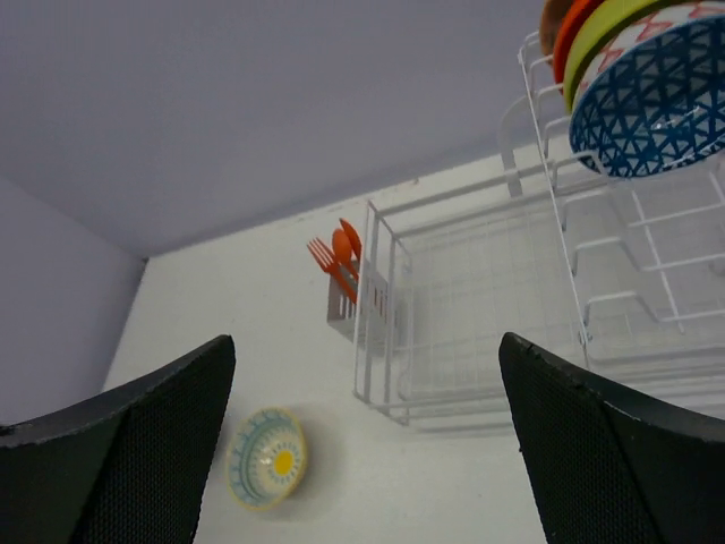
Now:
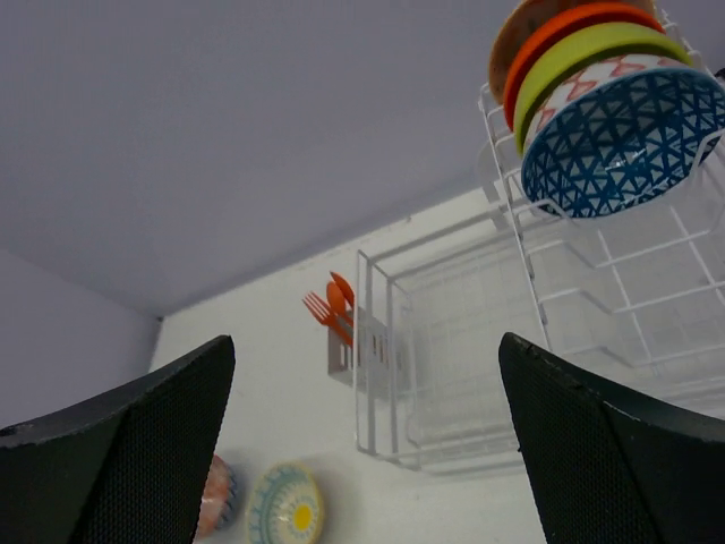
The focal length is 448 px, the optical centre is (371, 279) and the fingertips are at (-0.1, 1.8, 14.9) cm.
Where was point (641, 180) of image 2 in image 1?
[683, 144]
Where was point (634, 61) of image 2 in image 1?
[713, 6]
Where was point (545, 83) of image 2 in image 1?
[610, 25]
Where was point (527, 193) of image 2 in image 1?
[572, 141]
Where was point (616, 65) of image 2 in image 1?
[693, 8]
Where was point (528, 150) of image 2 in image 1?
[583, 94]
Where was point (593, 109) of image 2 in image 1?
[648, 64]
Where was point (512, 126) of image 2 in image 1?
[562, 73]
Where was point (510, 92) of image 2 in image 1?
[564, 39]
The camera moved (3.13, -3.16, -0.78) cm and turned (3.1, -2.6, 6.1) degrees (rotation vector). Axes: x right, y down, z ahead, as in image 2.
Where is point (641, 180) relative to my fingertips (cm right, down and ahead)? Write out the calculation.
Match in image 1: (683, 144)
Lens distortion: small
With the camera's turn undone = (683, 144) rotated by (-3.1, 2.6, -6.1) degrees = (693, 132)
Parallax in x = 693 - 641 = 52 px
Pixels from centre = 693 - 371 = 322 px
Depth = (focal length * move right - pixels from centre * move ahead) / parallax = (448 * 3.13 - 322 * (-0.78)) / 52 = (1402.24 - (-251.16)) / 52 = 1653.4 / 52 = 31.8 cm
Right of the camera: about 19.5 cm
Down from the camera: about -7.1 cm
From the fingertips = (right, down, depth) - fingertips = (19.5, -7.1, 31.8) - (-0.1, 1.8, 14.9) = (19.6, -8.9, 16.9) cm
Would the fingertips close on that exact spot? no
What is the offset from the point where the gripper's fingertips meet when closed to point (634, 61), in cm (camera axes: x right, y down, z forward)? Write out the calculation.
Match in image 1: (713, 6)
Lens distortion: small
With the camera's turn undone = (713, 6) rotated by (-3.1, 2.6, -6.1) degrees = (704, -6)
Parallax in x = 704 - 634 = 70 px
Pixels from centre = 704 - 371 = 333 px
Depth = (focal length * move right - pixels from centre * move ahead) / parallax = (448 * 3.13 - 333 * (-0.78)) / 70 = (1402.24 - (-259.74)) / 70 = 1661.98 / 70 = 23.7 cm
Right of the camera: about 14.2 cm
Down from the camera: about -11.7 cm
From the fingertips = (right, down, depth) - fingertips = (14.2, -11.7, 23.7) - (-0.1, 1.8, 14.9) = (14.3, -13.5, 8.8) cm
Would the fingertips close on that exact spot? no
